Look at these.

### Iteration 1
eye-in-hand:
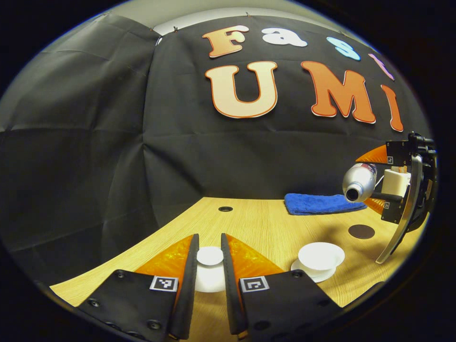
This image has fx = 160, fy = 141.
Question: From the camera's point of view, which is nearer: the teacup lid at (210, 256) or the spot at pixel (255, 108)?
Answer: Closer: the teacup lid at (210, 256)

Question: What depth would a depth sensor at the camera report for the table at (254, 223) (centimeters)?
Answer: Around 45.5 cm.

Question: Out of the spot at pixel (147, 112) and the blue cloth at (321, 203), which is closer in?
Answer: That would be the blue cloth at (321, 203).


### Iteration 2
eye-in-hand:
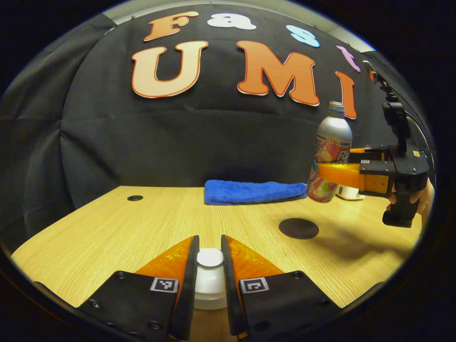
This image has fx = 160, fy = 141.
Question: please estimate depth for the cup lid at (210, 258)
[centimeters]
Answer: I'd estimate 10.0 cm.

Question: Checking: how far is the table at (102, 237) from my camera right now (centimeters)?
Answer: It's about 20.2 cm away.

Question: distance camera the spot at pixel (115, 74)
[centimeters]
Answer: It's roughly 37.6 cm from the lens.


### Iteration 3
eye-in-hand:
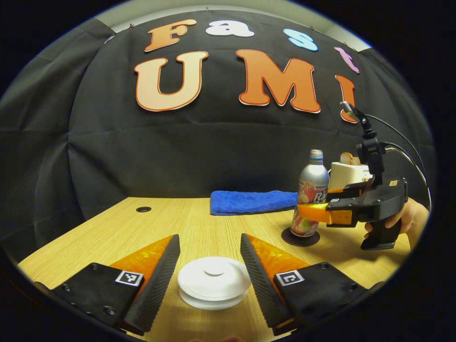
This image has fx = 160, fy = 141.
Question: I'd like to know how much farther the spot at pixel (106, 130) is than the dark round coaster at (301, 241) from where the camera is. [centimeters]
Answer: Roughly 17.0 cm.

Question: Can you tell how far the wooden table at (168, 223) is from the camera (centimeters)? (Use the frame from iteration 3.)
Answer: About 39.3 cm from the camera.

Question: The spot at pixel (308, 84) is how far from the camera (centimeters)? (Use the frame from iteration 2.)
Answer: 46.9 cm from the camera.

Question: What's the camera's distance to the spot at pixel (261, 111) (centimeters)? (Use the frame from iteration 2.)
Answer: I'd say 51.6 cm.

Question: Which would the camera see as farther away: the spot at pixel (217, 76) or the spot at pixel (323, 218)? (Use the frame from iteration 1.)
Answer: I'd go with the spot at pixel (217, 76).

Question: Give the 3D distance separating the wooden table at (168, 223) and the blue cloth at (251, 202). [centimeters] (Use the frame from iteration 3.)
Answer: Around 28.5 cm.

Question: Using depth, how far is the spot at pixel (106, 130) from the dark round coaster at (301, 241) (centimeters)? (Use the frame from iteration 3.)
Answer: I get 80.4 cm.

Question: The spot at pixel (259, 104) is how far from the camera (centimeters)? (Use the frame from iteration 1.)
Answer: Depth: 57.9 cm.

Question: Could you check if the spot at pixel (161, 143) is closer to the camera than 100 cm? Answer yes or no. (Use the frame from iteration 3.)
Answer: yes

